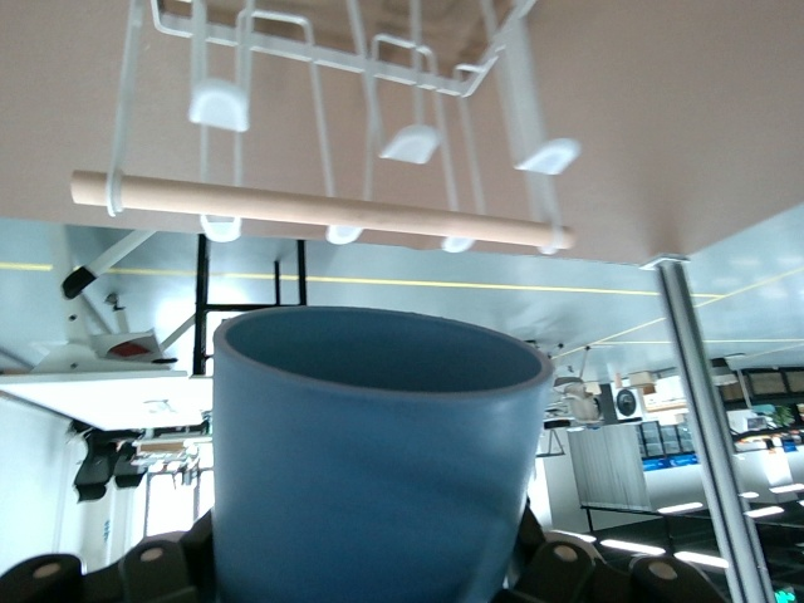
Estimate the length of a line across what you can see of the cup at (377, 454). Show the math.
Real size: about 6.2 cm
Endpoints: (214, 454), (534, 454)
Apparent size = 534 - 214 = 320 px
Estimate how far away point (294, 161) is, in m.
0.462
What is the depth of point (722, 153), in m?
0.526
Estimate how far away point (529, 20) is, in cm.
33.5
